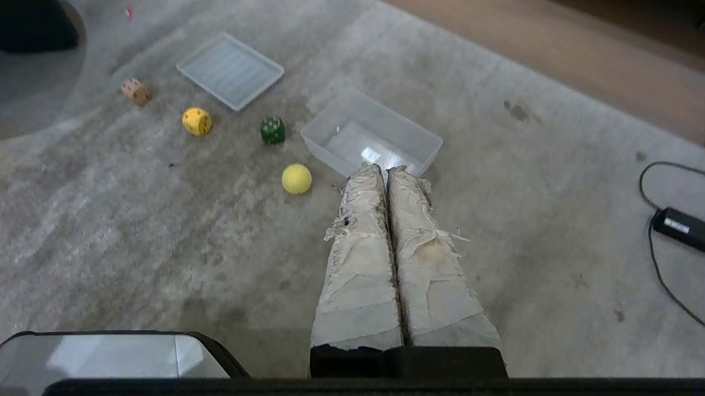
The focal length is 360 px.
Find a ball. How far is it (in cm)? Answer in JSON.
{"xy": [297, 179], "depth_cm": 75.1}
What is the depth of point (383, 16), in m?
1.08
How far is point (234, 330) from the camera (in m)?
0.67
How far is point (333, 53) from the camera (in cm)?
100.9
